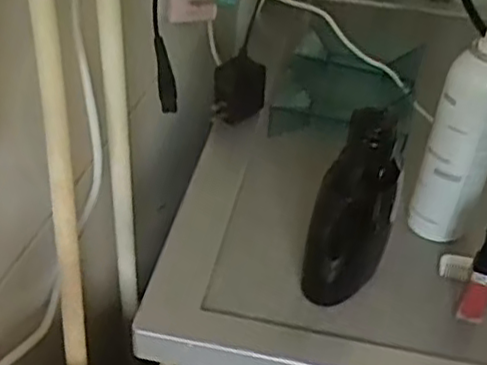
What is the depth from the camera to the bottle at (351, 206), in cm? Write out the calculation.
Opposite edges: (380, 109), (330, 306)
Actual size across the line of sight ≈ 13.6 cm
Size in pixels = √((380 − 330)² + (306 − 109)²) = 203 px
Focal length ≈ 690 px
Distance from the camera = focal length × actual size / size in pixels = 690 × 13.6 / 203 = 46.2 cm
